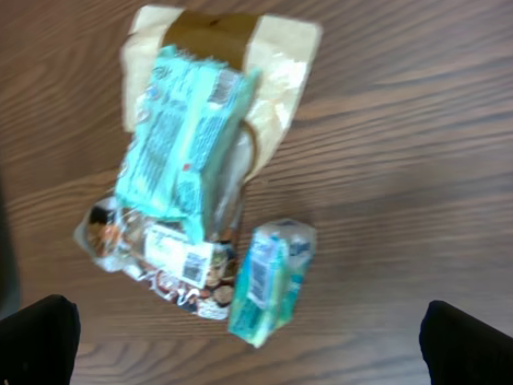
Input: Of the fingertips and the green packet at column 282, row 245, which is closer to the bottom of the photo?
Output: The fingertips.
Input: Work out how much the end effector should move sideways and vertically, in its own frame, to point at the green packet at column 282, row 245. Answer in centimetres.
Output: 2.2cm right; 4.6cm down.
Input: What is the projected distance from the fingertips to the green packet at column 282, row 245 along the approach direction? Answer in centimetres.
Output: 9.9cm.
